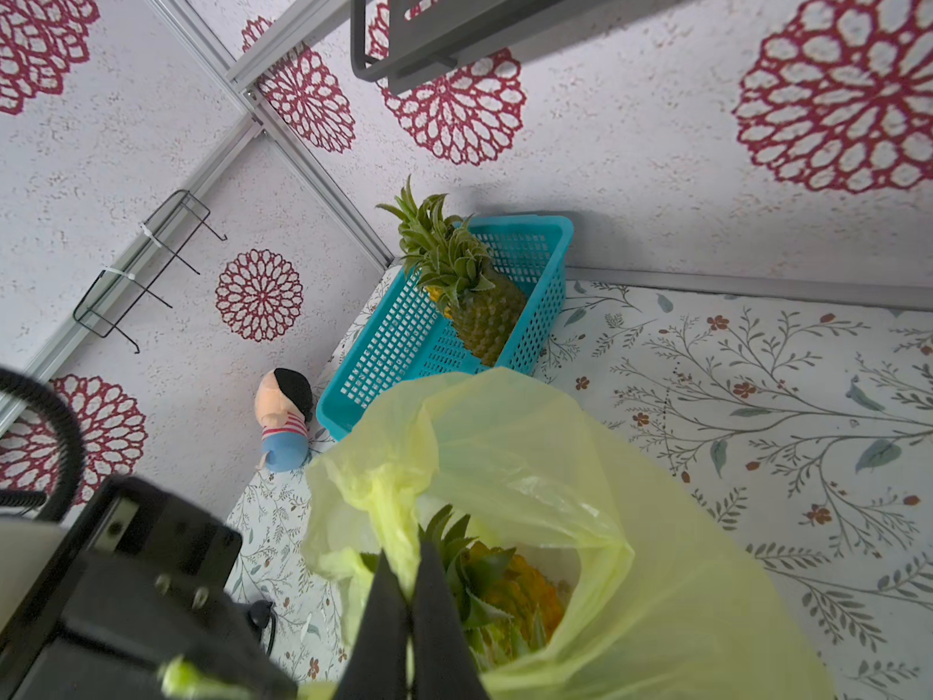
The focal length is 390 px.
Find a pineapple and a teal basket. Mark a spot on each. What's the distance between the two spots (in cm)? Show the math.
Pineapple: pixel (474, 295), depth ≈ 45.0 cm
Teal basket: pixel (409, 346), depth ≈ 64.1 cm
Gap across the image ≈ 9.4 cm
Depth gap = 64.1 − 45.0 = 19.1 cm
Total distance = √(gap across the image² + depth gap²) = √(9.4² + 19.1²) = 21.3 cm
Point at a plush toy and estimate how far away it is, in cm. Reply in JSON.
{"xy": [284, 397], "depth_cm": 68.3}
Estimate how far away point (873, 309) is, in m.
0.345
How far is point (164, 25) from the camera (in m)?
0.603
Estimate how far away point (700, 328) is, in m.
0.422
